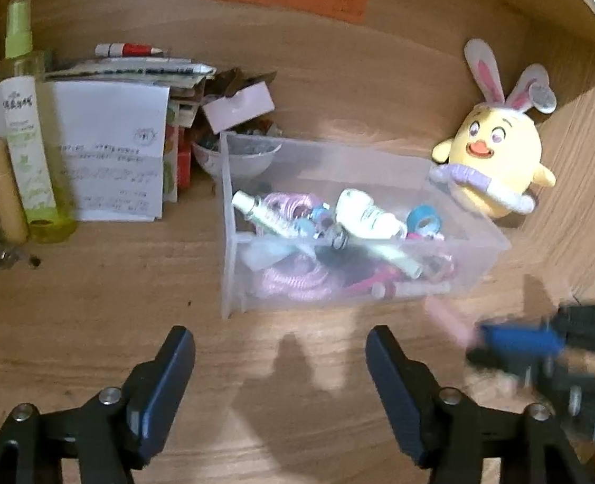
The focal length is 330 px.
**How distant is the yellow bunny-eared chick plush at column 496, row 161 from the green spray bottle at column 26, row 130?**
around 52.9 centimetres

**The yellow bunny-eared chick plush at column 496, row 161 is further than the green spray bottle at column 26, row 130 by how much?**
around 21.5 centimetres

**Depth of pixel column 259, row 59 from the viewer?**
around 35.4 centimetres

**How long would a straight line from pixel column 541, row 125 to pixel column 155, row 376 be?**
around 59.5 centimetres

